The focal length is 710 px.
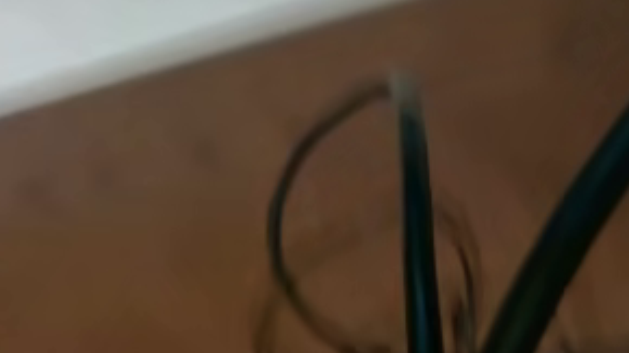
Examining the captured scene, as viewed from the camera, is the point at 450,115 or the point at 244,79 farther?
the point at 244,79

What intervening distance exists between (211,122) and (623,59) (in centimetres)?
36.5

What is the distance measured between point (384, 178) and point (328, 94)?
3.90 inches

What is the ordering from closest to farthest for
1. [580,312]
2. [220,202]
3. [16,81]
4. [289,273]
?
[580,312], [289,273], [220,202], [16,81]

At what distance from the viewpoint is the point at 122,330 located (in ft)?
2.109

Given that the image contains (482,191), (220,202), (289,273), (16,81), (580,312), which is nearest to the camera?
(580,312)

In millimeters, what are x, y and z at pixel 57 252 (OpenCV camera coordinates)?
(-239, 73, 704)

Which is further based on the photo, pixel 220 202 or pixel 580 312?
pixel 220 202

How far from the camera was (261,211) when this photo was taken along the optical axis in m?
0.617

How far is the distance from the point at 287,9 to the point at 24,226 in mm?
333

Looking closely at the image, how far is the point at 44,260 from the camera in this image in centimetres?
70.7

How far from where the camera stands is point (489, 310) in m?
0.503

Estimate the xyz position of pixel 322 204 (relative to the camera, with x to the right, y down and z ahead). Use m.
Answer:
(0.009, 0.024, 0.593)

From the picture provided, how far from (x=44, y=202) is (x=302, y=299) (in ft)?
1.001

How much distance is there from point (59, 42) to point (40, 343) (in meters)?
0.285

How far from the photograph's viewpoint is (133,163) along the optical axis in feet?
2.282

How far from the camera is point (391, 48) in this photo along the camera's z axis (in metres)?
0.611

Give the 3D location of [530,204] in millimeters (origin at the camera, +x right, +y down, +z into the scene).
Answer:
(163, 21, 514)

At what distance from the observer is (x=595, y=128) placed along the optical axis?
0.509 meters

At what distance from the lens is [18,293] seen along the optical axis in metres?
0.709

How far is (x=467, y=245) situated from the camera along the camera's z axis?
1.726ft

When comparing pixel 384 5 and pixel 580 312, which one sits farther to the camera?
pixel 384 5

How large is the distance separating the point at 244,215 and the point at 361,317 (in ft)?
0.476
